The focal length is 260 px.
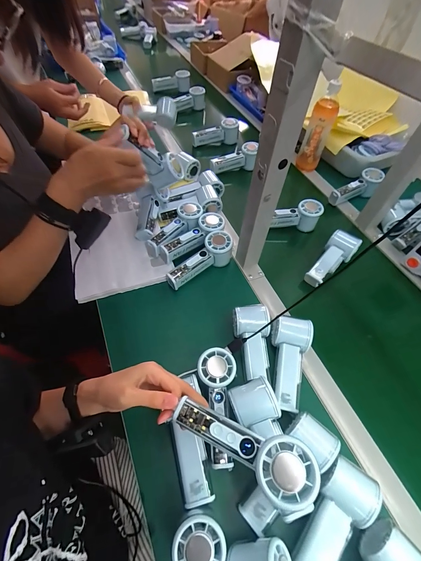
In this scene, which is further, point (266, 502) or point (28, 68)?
point (28, 68)

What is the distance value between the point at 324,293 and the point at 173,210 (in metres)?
0.514

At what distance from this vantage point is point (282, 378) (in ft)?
1.368

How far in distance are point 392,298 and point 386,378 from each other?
9.02 inches

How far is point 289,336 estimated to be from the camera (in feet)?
1.440

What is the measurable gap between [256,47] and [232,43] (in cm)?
16.0

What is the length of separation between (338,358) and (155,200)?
0.693m

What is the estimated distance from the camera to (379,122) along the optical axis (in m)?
0.787

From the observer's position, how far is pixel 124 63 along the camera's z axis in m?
1.280

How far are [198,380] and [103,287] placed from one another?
0.260 m

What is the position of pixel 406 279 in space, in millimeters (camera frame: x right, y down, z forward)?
(474, -1, 637)

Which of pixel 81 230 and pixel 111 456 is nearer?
pixel 81 230

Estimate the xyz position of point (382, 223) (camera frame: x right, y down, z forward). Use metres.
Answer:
(0.428, -0.142, 0.653)

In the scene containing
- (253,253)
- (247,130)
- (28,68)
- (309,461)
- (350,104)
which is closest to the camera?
(309,461)

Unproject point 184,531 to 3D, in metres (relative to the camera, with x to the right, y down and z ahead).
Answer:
(-0.029, 0.279, 0.292)

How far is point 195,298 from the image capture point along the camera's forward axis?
55.4 cm

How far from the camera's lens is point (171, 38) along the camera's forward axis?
1633 mm

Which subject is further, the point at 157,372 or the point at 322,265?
the point at 322,265

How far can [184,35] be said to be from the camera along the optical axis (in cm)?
166.2

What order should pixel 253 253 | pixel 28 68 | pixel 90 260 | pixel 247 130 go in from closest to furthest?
pixel 90 260 → pixel 253 253 → pixel 28 68 → pixel 247 130

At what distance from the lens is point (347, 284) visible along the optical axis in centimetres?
75.2

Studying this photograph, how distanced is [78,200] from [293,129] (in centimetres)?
33.9

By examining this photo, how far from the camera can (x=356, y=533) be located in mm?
339
